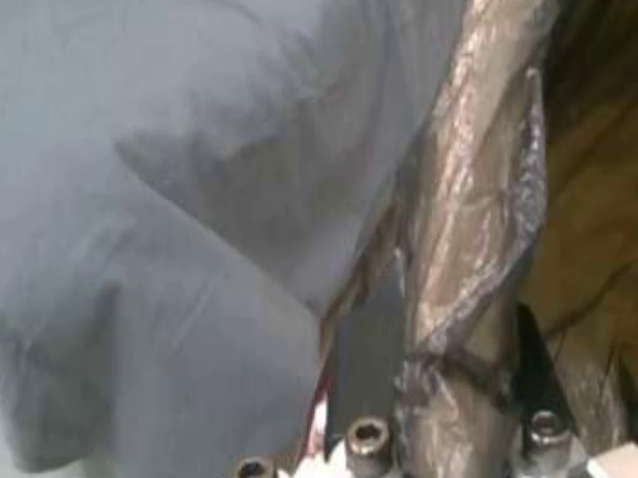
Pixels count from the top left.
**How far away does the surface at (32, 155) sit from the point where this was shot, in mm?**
Looks like 333 mm.

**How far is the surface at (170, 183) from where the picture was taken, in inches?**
Roughly 13.6 in.

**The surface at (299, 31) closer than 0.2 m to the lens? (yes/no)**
no

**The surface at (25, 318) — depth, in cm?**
29.8 cm from the camera.

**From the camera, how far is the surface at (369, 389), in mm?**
Around 114 mm.

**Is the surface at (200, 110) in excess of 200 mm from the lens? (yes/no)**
yes

